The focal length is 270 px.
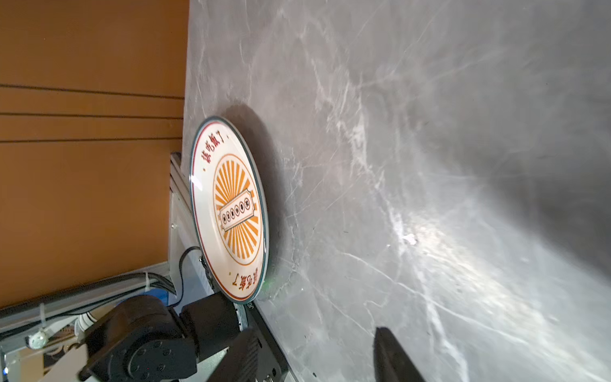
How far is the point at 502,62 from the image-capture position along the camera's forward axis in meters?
0.11

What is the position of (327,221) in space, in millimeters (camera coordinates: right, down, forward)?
(18, 22, 211)

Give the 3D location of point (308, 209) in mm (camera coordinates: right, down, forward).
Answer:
(3, 14, 228)

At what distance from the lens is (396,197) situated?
0.16 m

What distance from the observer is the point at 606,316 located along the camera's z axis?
0.325 ft

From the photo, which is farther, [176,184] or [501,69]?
[176,184]

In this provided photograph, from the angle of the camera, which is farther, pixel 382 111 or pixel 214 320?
pixel 214 320

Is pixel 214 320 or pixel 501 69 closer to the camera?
pixel 501 69

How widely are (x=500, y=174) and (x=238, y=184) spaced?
25.2cm

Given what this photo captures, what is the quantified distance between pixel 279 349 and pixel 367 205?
207 millimetres

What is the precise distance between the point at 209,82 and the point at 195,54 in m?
0.06

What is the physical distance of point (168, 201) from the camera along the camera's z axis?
57.5 cm

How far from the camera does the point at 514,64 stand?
4.34 inches

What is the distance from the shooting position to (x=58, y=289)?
54.5cm

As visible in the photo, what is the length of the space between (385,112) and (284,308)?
0.683 ft

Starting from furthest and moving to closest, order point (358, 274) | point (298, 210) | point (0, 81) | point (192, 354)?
point (0, 81) → point (192, 354) → point (298, 210) → point (358, 274)

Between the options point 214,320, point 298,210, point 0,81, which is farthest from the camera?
point 0,81

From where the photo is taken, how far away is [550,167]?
0.11 metres

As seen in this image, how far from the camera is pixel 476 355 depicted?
0.451 ft

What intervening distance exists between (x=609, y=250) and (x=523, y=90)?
0.212ft

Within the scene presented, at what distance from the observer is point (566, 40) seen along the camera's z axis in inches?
3.83

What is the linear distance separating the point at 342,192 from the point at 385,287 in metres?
0.07

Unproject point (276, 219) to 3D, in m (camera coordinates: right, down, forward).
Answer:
(-0.028, 0.026, 0.269)
